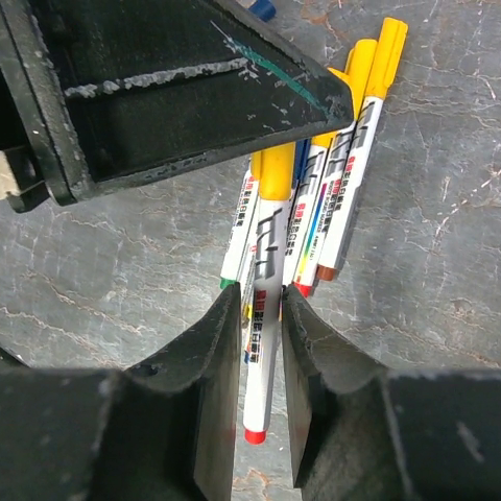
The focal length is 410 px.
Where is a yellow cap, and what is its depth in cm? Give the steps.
Pixel: (395, 30)
Edges: (377, 96), (397, 19)
Size in pixels = sqrt((397 - 377)^2 + (96 - 19)^2) = 80 px
Actual size ≈ 3.9 cm
Depth = focal length * actual size / size in pixels = 410 * 3.9 / 80 = 20.0 cm
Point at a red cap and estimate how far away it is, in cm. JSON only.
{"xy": [256, 435], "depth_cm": 14.8}
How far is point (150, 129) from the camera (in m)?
0.100
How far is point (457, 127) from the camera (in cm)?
20.6
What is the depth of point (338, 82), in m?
0.118
